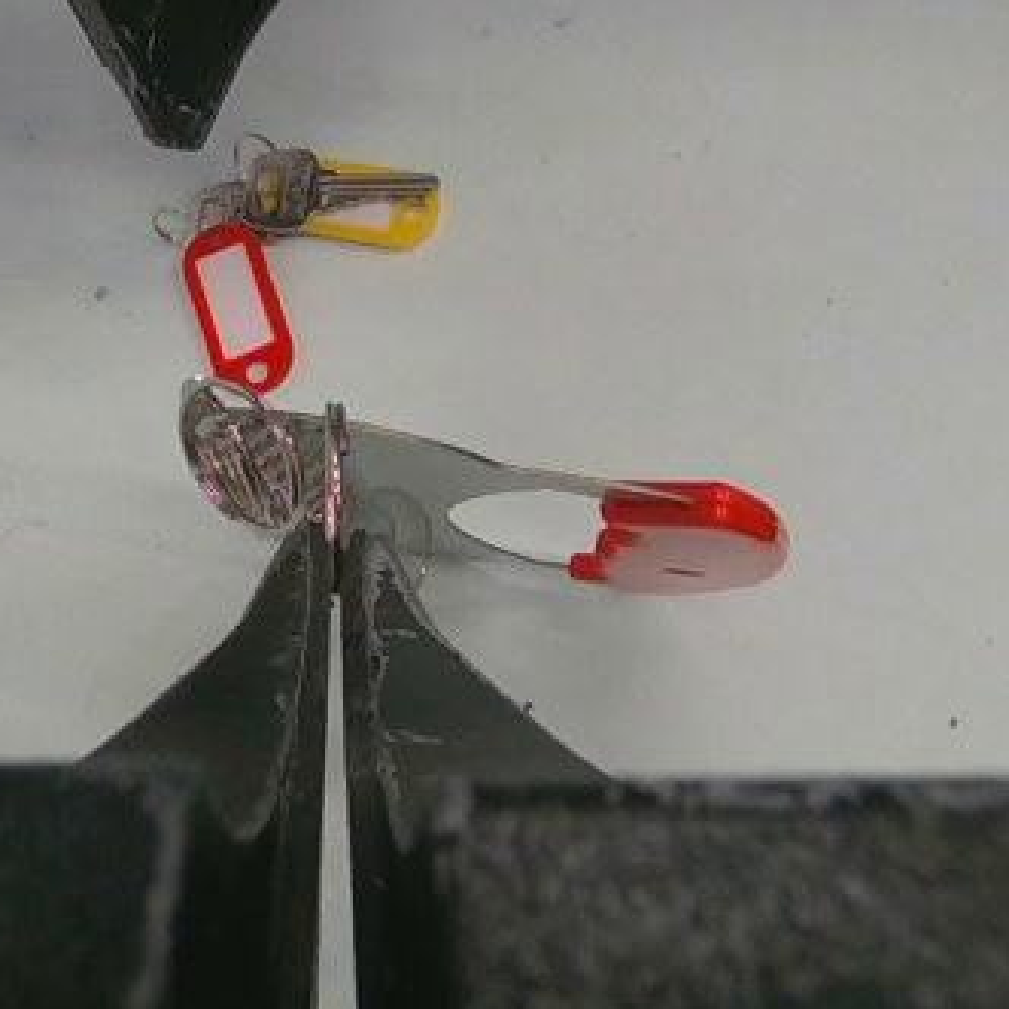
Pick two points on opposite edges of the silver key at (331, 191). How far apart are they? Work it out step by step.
Actual size ≈ 5.3 cm
Opposite edges: (244, 191), (439, 191)
Size in pixels = 439 − 244 = 195 px
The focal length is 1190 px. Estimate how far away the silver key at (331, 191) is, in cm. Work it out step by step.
Depth = focal length × actual size / size in pixels = 1190 × 5.3 / 195 = 32.3 cm
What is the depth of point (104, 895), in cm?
3.3
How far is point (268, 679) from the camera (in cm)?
9.6
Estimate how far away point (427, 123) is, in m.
0.32
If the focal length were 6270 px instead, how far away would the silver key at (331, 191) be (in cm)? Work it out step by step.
Depth = focal length × actual size / size in pixels = 6270 × 5.3 / 195 = 170.4 cm
